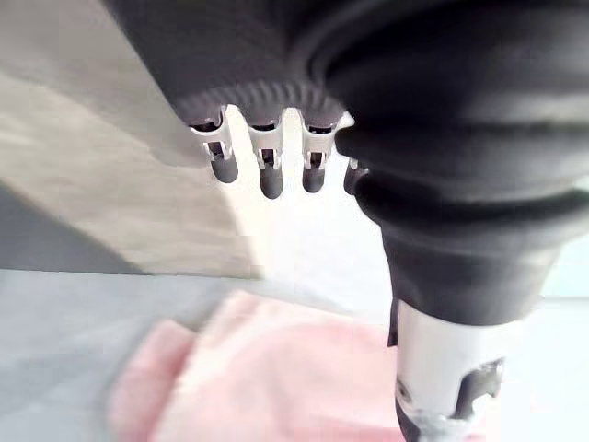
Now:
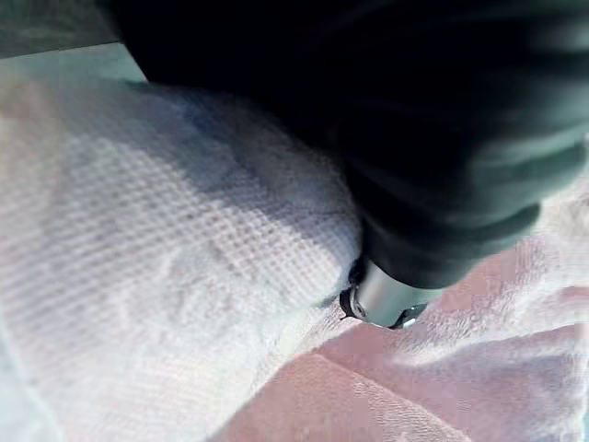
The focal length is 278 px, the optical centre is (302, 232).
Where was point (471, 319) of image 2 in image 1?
out of view
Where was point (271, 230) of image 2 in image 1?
out of view
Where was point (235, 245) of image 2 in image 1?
out of view
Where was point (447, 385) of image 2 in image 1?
out of view
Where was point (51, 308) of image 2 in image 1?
out of view
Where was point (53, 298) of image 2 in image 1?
out of view
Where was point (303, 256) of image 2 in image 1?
out of view
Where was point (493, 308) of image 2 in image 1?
out of view
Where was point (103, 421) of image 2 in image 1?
out of view
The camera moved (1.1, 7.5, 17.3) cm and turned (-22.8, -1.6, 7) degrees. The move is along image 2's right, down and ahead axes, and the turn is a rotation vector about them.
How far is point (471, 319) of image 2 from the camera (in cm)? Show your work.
In image 1: out of view, so can't triangulate
Estimated depth: about 11.7 cm
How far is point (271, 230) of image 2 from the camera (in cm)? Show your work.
In image 1: out of view, so can't triangulate
Estimated depth: about 7.0 cm
